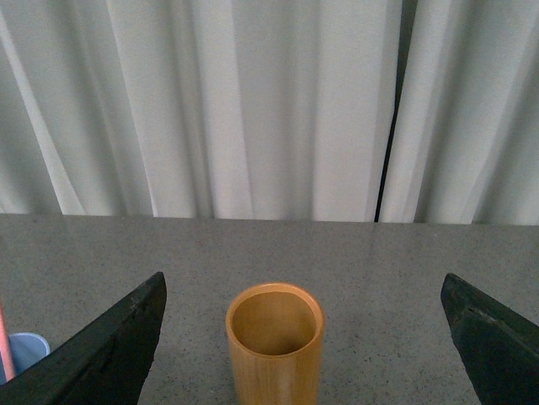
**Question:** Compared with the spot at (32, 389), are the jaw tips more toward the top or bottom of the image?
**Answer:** top

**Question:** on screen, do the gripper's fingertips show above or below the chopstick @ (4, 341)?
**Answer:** above

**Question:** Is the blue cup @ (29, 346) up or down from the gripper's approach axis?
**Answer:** down

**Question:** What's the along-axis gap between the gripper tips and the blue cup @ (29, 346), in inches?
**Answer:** approx. 5 inches

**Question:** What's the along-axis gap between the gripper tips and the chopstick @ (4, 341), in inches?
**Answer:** approx. 4 inches

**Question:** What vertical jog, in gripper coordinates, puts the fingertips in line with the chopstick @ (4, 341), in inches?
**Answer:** down by 7 inches

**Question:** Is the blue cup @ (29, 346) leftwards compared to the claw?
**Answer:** yes

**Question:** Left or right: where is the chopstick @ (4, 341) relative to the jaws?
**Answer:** left

